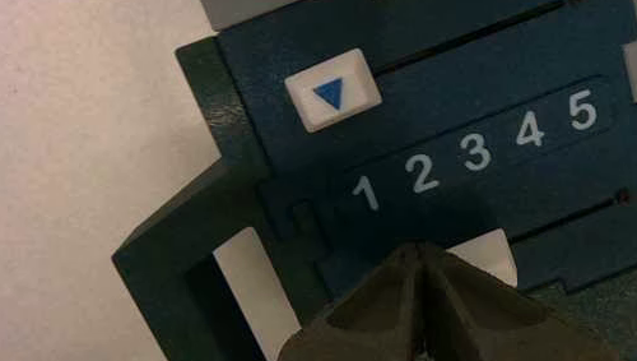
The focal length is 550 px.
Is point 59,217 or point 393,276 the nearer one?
point 393,276

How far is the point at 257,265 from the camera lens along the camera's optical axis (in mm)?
237

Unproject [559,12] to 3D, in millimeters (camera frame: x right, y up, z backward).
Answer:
(59, 41, -129)

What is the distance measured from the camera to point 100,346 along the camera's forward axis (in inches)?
9.87

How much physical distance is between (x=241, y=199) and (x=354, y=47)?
0.047 meters

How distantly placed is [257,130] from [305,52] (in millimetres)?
22

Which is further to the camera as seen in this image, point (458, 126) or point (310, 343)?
point (458, 126)

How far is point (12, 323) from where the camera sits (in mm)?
248

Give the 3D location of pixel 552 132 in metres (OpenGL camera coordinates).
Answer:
(0.060, 0.013, -0.137)

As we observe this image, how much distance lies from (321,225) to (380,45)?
0.048 metres

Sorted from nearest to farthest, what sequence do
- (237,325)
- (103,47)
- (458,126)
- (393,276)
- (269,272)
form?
1. (393,276)
2. (458,126)
3. (237,325)
4. (103,47)
5. (269,272)

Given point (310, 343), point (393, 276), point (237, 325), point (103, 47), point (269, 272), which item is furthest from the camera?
point (269, 272)

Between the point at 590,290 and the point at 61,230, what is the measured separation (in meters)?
0.200

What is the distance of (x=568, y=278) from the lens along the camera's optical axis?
0.148 metres

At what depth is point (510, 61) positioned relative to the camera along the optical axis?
132 mm

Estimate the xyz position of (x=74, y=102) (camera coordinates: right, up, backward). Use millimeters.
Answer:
(-92, 30, -222)

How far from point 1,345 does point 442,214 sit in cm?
20.7

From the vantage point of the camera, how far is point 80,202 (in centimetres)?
23.3

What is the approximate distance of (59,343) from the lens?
0.821ft

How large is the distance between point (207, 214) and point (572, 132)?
0.315ft

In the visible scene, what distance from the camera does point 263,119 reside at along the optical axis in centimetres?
13.6

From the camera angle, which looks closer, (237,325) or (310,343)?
(310,343)

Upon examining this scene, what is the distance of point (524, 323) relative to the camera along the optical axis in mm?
87
